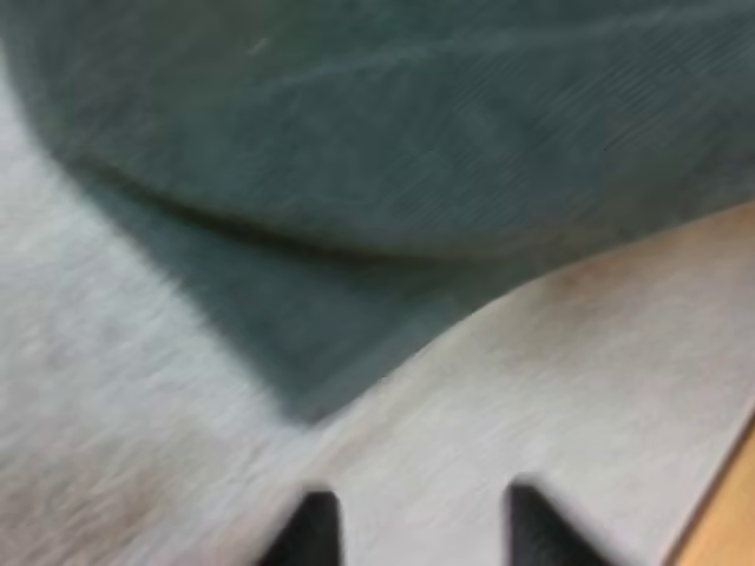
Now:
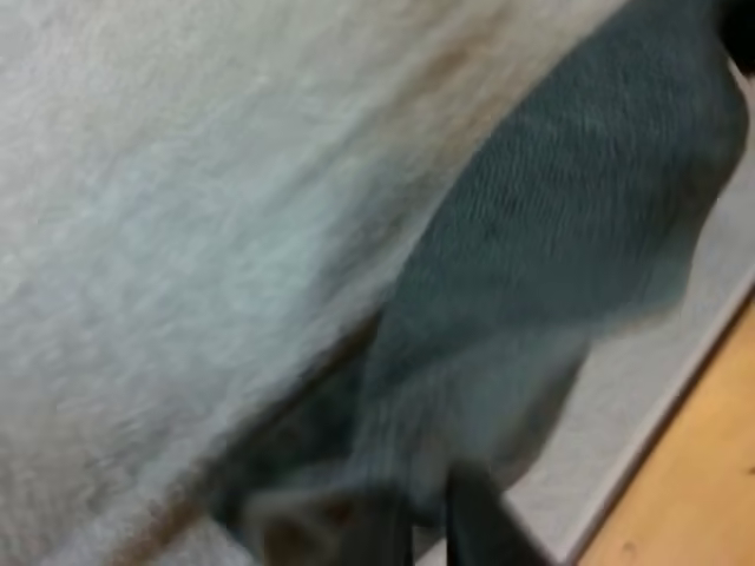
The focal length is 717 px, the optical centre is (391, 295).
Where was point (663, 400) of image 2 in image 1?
[700, 504]
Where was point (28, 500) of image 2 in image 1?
out of view
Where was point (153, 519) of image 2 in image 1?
out of view
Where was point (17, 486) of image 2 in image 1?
out of view
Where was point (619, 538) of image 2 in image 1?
out of view
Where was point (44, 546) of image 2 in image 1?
out of view
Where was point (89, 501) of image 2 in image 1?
out of view
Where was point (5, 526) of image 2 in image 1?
out of view
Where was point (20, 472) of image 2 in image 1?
out of view
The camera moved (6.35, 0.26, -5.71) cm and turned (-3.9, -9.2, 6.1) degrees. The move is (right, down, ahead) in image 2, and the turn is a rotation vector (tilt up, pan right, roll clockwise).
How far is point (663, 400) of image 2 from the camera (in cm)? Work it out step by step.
In image 1: (700, 504)
Lens distortion: small
Without the rotation = (700, 504) rotated by (3.9, 9.2, -6.1) degrees = (861, 426)
Disparity in x = 861 - 663 = 198 px
Pixels from centre = 861 - 391 = 470 px
Depth = (focal length · move right - pixels from centre · move ahead) / disparity = (717 · 6.35 - 470 · (-5.71)) / 198 = (4552.95 - (-2683.7)) / 198 = 7236.65 / 198 = 36.5 cm
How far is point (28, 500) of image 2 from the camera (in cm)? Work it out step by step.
In image 1: out of view, so can't triangulate
Estimated depth ≈ 26.1 cm
